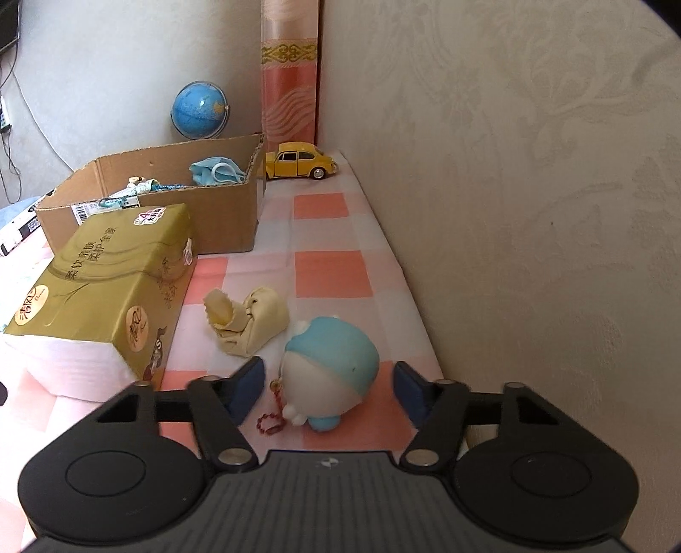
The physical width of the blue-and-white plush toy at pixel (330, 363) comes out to 1.6 inches.
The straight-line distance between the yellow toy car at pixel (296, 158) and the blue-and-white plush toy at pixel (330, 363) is 12.2 inches.
